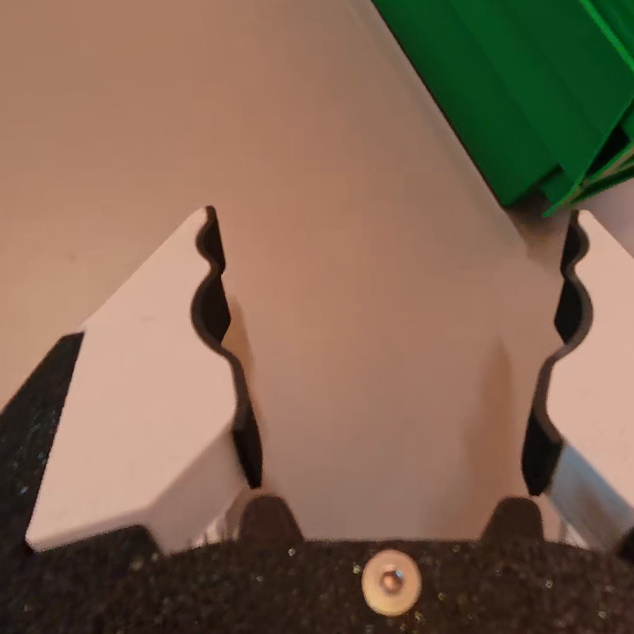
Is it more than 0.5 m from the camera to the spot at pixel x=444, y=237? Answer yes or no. No
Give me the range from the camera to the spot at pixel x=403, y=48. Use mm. 254
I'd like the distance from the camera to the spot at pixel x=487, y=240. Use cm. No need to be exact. 23
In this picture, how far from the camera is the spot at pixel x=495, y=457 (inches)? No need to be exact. 8
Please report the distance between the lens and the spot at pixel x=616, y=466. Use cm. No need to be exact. 6
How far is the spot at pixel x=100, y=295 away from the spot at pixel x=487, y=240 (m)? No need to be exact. 0.17
